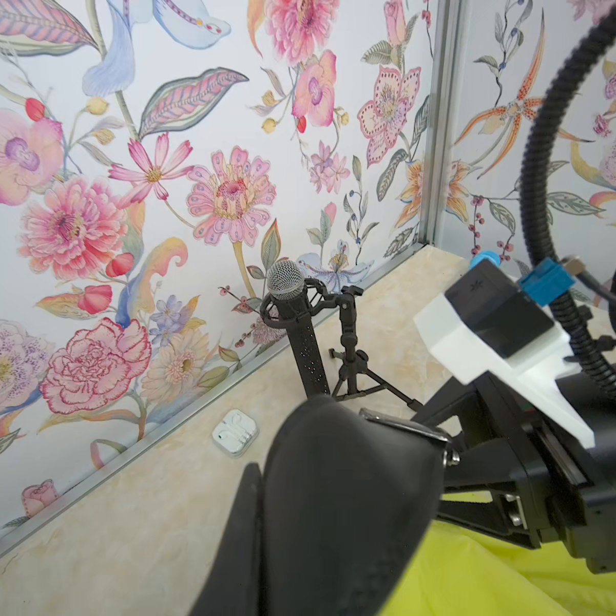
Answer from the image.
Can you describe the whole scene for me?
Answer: A beige, marble-patterned surface sits against walls covered in a colourful floral print. A microphone on a small black tripod and a small clear-and-white case rest on the surface. Black gripper parts, a ribbed black cable and some bright yellow material fill much of the foreground and right side.
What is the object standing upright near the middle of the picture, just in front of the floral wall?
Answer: It is a black microphone with a silver mesh head, held in a small black stand.
In the real world, how wide is the white earphone case located at column 235, row 432?
Answer: 60 mm
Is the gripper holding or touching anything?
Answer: Nothing that can be clearly seen.
